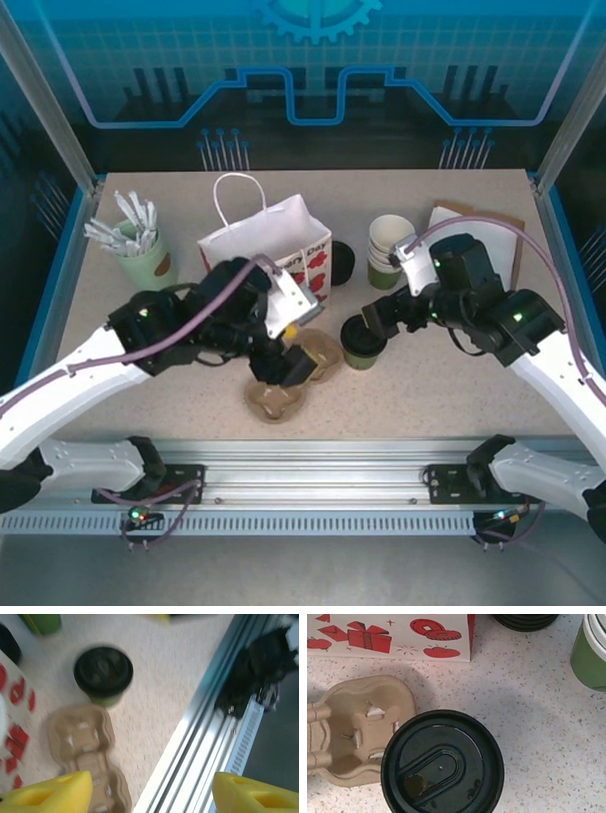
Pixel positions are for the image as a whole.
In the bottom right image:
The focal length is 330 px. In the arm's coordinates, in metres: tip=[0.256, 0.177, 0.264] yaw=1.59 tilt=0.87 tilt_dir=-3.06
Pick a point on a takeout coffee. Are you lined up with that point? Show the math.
Takeout coffee: pixel (442, 773)
Where the gripper would land, going straight down: (470, 800)
Offset right in the image ~ -0.019 m
Offset up in the image ~ 0.017 m
Image right, in the arm's axes = (cos(yaw), sin(yaw)) = (cos(1.59), sin(1.59)) = (-0.019, 1.000)
Image up, in the arm's axes = (-sin(yaw), cos(yaw)) = (-1.000, -0.019)
Move = offset right * image right + offset up * image up = -0.019 * (-0.019, 1.000) + 0.017 * (-1.000, -0.019) = (-0.017, -0.019) m
Target = tip + move = (0.256, 0.177) + (-0.017, -0.019) = (0.239, 0.158) m
Distance to move = sqrt((-0.017)**2 + (-0.019)**2) = 0.025 m
Lined up (within 0.02 m)? 0.025 >= 0.02, so no
